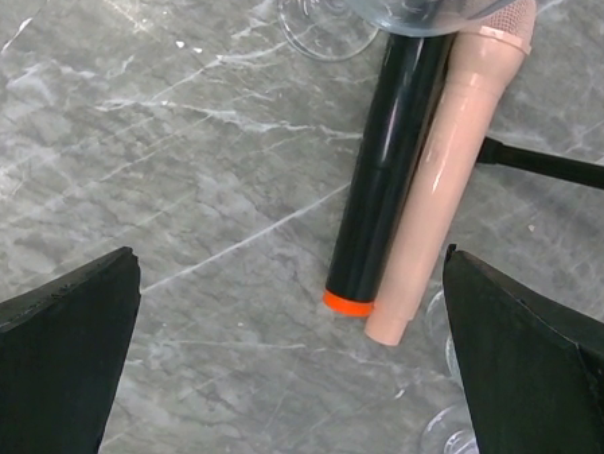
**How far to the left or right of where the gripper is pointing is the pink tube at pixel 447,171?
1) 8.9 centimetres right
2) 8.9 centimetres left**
1

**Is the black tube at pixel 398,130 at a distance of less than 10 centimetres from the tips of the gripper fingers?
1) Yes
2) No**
2

